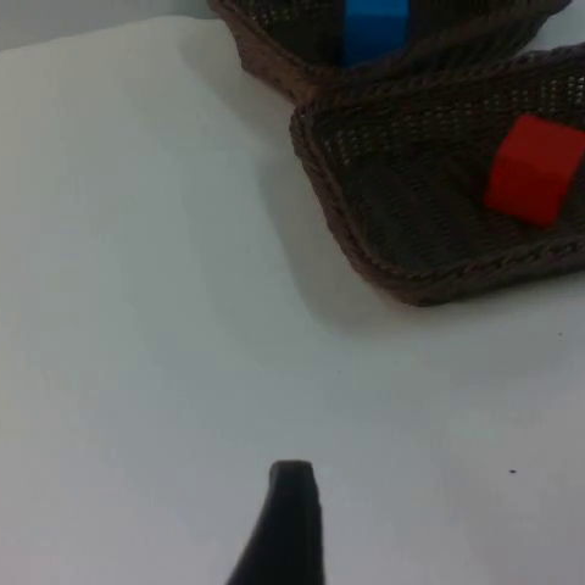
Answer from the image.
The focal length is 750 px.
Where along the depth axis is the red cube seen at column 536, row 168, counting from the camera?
49.4 cm.
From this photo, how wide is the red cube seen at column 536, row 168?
5.0 cm.
